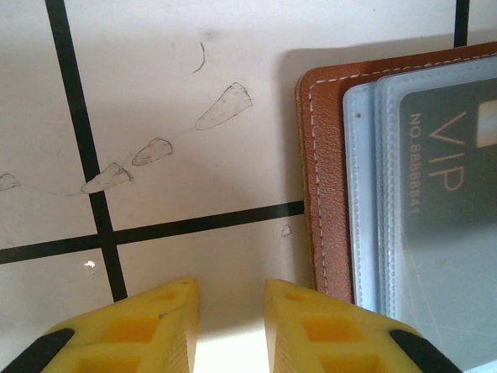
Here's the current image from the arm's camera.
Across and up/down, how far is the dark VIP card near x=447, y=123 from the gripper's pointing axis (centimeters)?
right 5.1cm and up 4.8cm
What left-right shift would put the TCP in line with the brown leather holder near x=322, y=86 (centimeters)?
right 2.1cm
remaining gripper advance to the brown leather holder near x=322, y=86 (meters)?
0.009m
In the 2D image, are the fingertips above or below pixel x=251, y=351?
above
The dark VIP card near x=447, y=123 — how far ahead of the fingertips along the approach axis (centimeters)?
0.7cm
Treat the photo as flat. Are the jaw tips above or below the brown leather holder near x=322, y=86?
below
